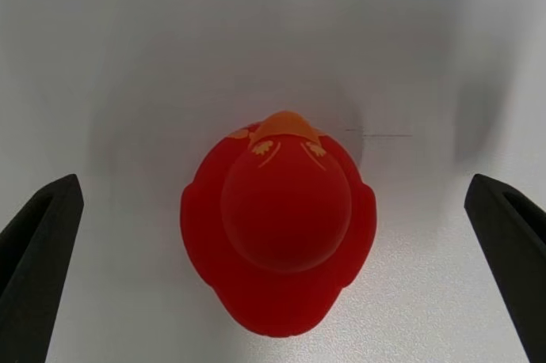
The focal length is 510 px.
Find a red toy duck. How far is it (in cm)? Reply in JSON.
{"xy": [278, 201], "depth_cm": 9.9}
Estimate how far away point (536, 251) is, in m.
0.093
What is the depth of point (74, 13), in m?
0.125
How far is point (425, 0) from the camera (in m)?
0.126
